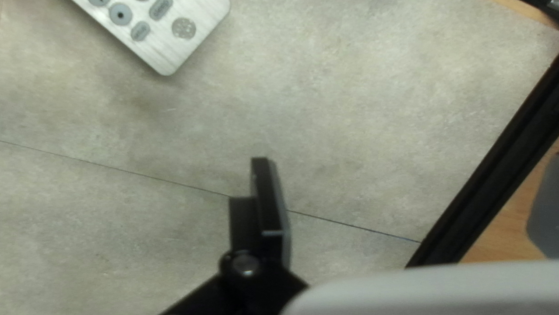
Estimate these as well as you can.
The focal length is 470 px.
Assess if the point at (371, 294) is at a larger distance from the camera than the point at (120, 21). no
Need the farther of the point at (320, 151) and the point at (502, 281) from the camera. The farther one is the point at (320, 151).
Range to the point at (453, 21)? Looks like 10.3 inches.
